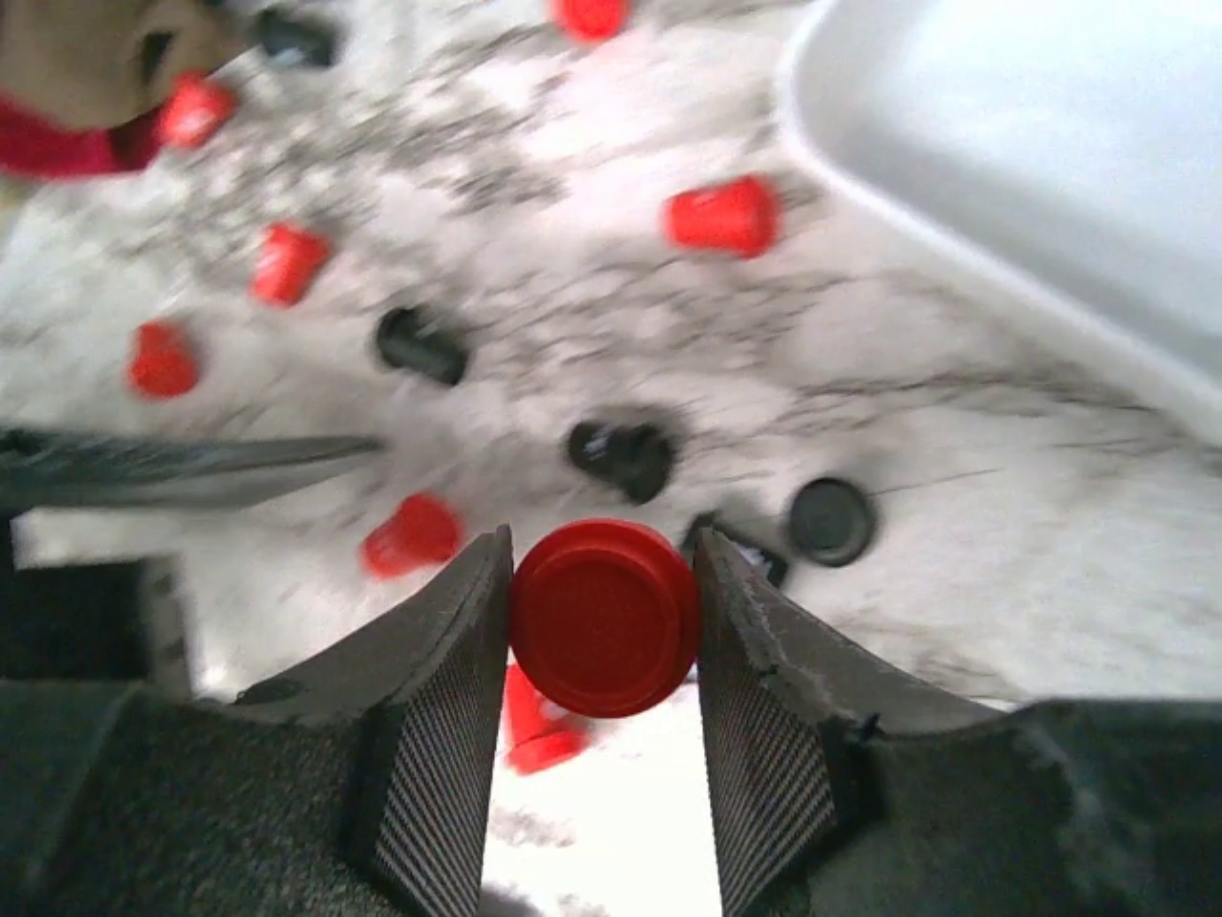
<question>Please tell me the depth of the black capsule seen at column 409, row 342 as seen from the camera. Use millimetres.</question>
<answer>Approximately 367 mm.</answer>
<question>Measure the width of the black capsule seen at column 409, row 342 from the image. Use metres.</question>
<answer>0.025 m or so.</answer>
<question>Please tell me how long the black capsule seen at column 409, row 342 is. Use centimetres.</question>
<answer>Best guess, 4.7 cm.</answer>
